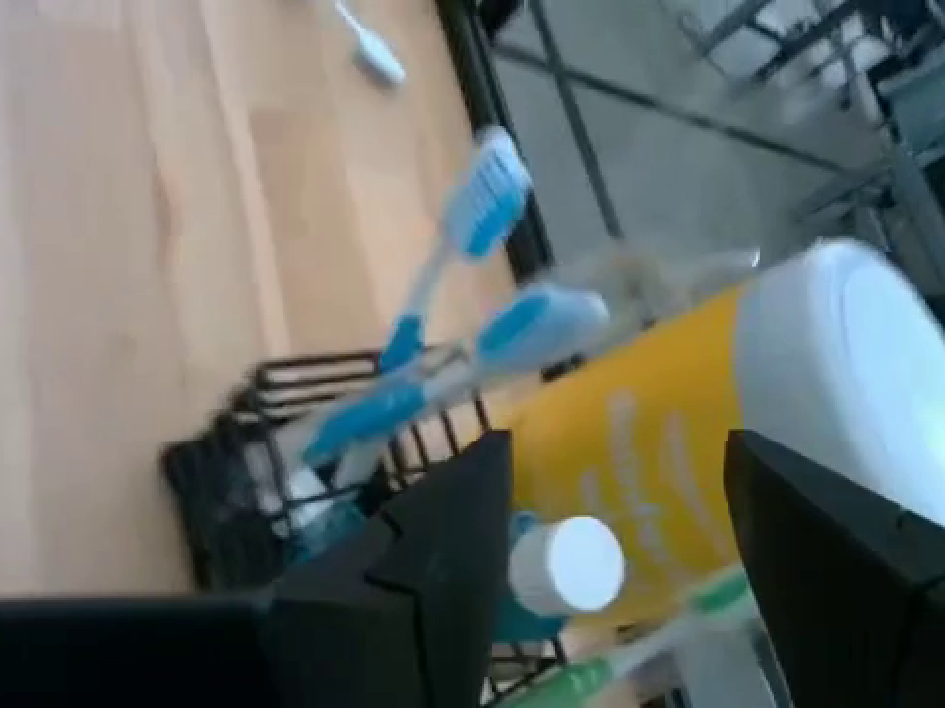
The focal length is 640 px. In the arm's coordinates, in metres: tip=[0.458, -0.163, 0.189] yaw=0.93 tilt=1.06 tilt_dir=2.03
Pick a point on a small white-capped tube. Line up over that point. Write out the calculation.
Small white-capped tube: pixel (571, 563)
Where the gripper would land: (266, 601)
Offset right in the image: about 0.026 m
Offset up in the image: about -0.007 m (measured in the arm's xy plane; from this camera angle, the point appears above the landing spot)
Image right, in the arm's axes = (cos(yaw), sin(yaw)) = (cos(0.93), sin(0.93)) = (0.598, 0.802)
Image up, in the arm's axes = (-sin(yaw), cos(yaw)) = (-0.802, 0.598)
Move = offset right * image right + offset up * image up = 0.026 * (0.598, 0.802) + (-0.007) * (-0.802, 0.598) = (0.021, 0.017) m
Goal = tip + move = (0.458, -0.163) + (0.021, 0.017) = (0.479, -0.146) m
Length of the move = sqrt(0.021^2 + 0.017^2) = 0.027 m
Lined up before the move (within 0.02 m)? 0.027 >= 0.02, so no
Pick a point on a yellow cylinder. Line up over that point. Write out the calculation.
Yellow cylinder: pixel (731, 412)
Where the gripper would land: (266, 601)
Offset right in the image: about 0.062 m
Offset up in the image: about 0.034 m
Image right, in the arm's axes = (cos(yaw), sin(yaw)) = (cos(0.93), sin(0.93)) = (0.598, 0.802)
Image up, in the arm's axes = (-sin(yaw), cos(yaw)) = (-0.802, 0.598)
Move = offset right * image right + offset up * image up = 0.062 * (0.598, 0.802) + 0.034 * (-0.802, 0.598) = (0.010, 0.070) m
Goal = tip + move = (0.458, -0.163) + (0.010, 0.070) = (0.468, -0.093) m
Length of the move = sqrt(0.010^2 + 0.070^2) = 0.071 m
Lined up before the move (within 0.02 m)? 0.071 >= 0.02, so no
